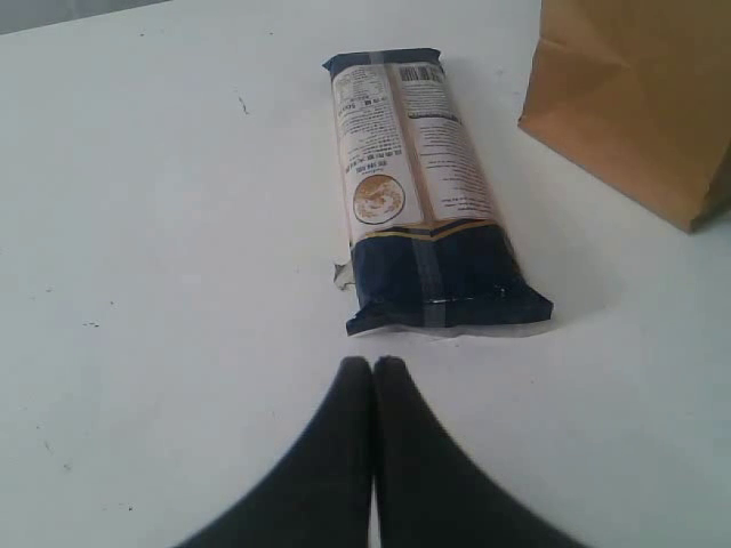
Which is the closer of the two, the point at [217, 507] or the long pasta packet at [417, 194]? point at [217, 507]
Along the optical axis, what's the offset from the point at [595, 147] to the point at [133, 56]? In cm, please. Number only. 16.4
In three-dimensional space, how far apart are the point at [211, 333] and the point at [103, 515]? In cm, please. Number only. 9.5
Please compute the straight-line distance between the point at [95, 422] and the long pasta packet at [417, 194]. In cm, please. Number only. 19.9
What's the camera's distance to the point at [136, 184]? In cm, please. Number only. 39.4
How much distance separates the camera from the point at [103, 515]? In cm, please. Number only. 23.2
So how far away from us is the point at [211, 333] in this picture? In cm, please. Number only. 29.6
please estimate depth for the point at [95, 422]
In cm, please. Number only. 26.3
